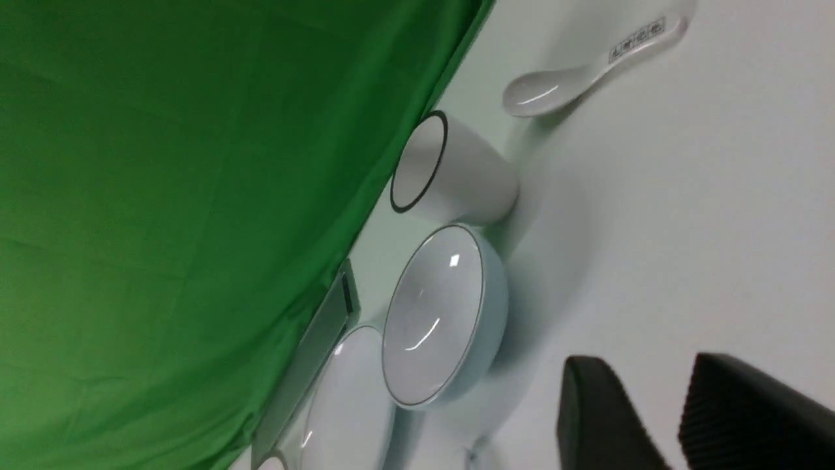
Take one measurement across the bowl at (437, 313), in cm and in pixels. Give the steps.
Physical size ≈ 11.8 cm
Opposite edges: (423, 410), (469, 226)
Size in pixels = √((469 − 423)² + (410 − 226)²) = 190 px
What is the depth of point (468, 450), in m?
0.377
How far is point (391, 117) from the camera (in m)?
0.646
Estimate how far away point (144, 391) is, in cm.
77.4
